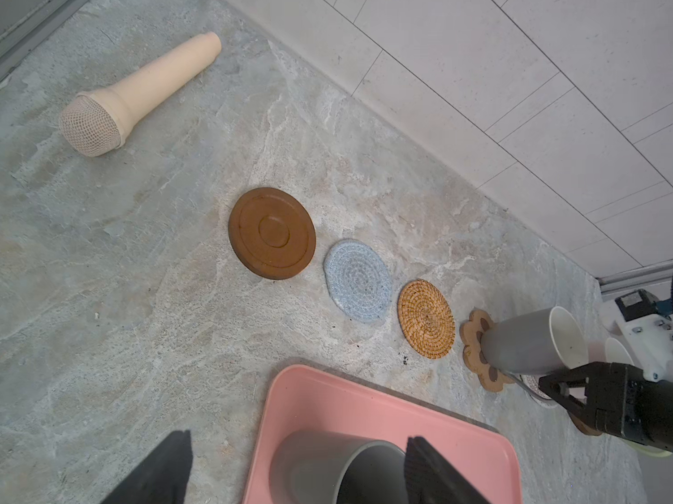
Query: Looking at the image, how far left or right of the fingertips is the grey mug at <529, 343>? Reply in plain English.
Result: I'd say 30.4 centimetres to the right.
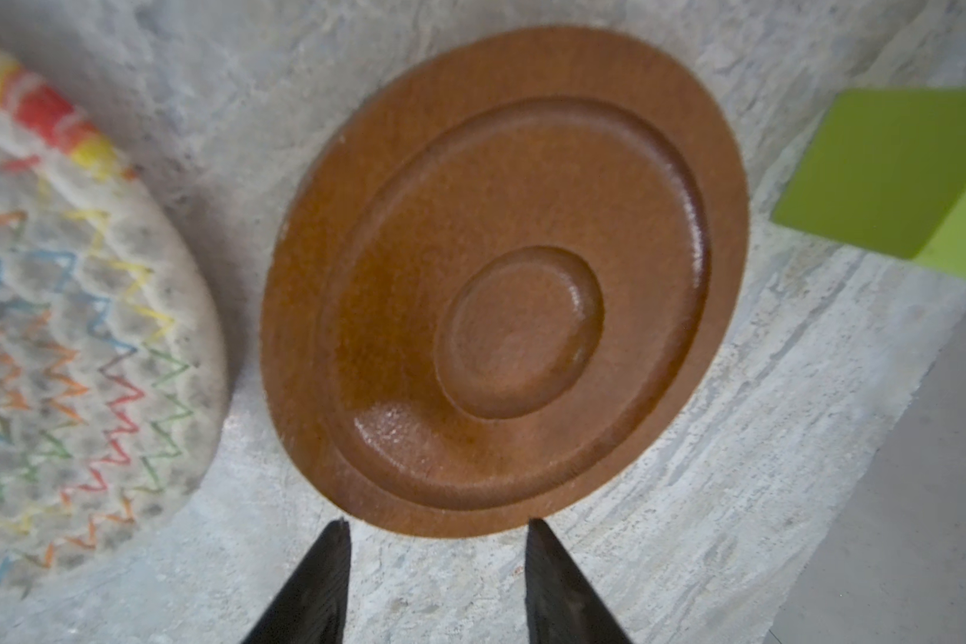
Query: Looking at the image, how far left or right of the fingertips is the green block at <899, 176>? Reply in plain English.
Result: I'd say 9.8 centimetres to the right.
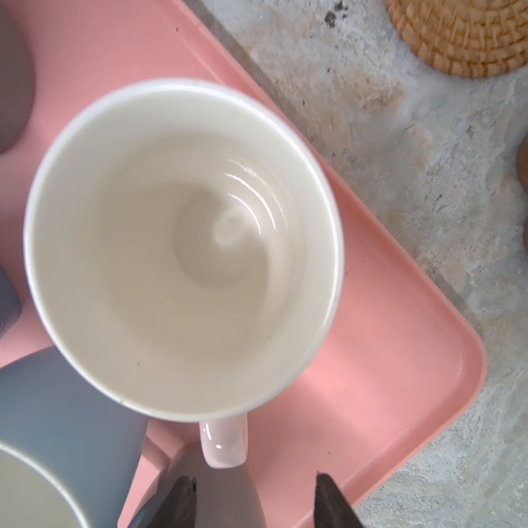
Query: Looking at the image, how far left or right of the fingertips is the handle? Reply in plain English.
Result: I'd say 1.0 centimetres to the left.
